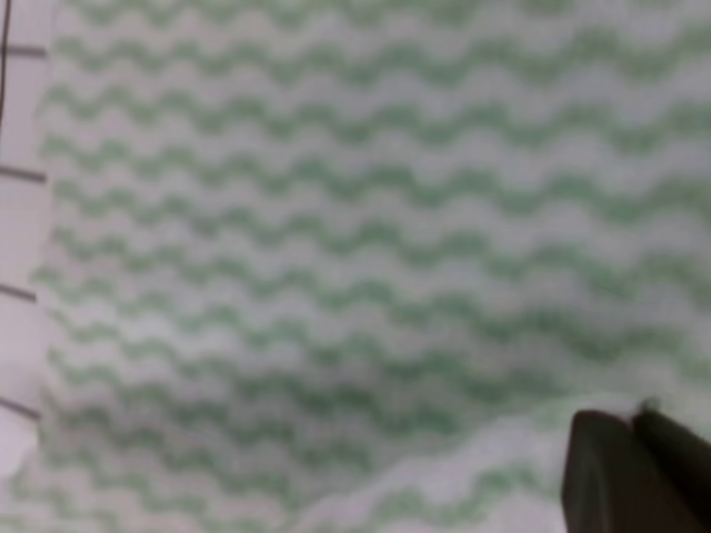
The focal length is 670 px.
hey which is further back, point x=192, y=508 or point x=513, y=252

Point x=192, y=508

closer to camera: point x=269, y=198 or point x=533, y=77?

Point x=533, y=77

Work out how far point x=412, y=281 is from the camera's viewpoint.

About 16.7 centimeters

